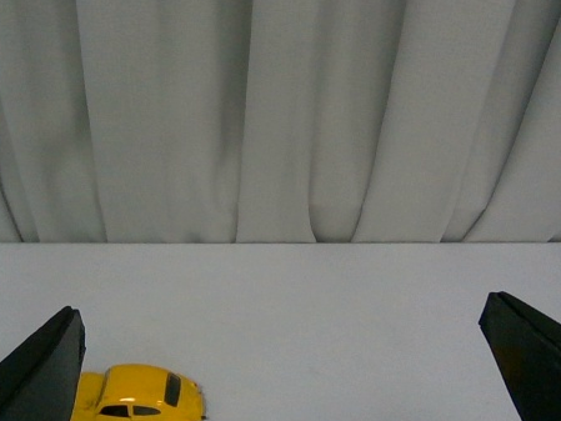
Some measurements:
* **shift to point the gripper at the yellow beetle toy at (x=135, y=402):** left by 67 mm, down by 221 mm
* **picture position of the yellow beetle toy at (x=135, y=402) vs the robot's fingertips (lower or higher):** lower
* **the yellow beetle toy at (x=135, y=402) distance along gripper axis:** 148 mm
